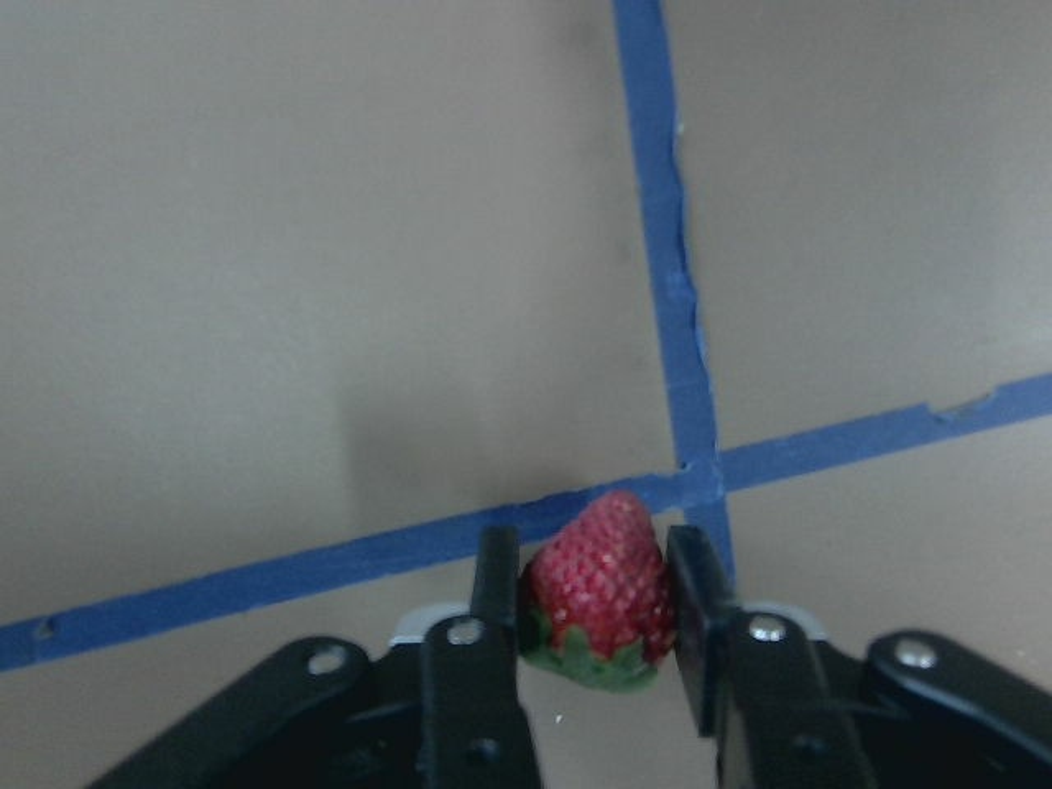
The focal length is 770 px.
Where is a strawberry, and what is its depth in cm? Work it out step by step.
Position in the image: (597, 617)
Edge pixels: (597, 500), (597, 686)
Size in the image = 686 − 500 = 186 px
True size ≈ 3.5 cm
Depth = focal length × true size ÷ size in the image = 770 × 3.5 ÷ 186 = 14.5 cm
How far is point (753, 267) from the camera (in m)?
0.16
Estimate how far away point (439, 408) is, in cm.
15.5
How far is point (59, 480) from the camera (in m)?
0.15
